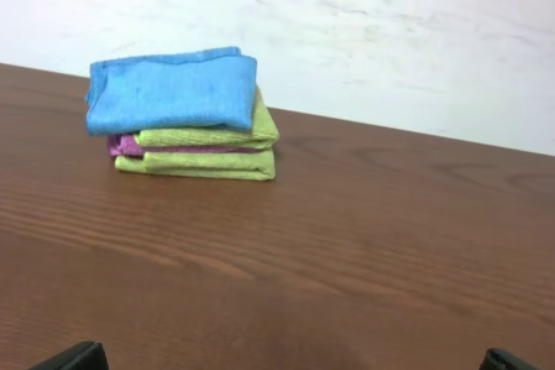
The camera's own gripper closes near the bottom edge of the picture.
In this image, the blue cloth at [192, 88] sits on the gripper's left.
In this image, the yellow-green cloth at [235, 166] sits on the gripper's left.
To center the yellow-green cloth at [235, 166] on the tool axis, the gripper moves 5.8 cm left and 6.2 cm down.
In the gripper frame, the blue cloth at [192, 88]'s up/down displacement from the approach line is 1.6 cm up.
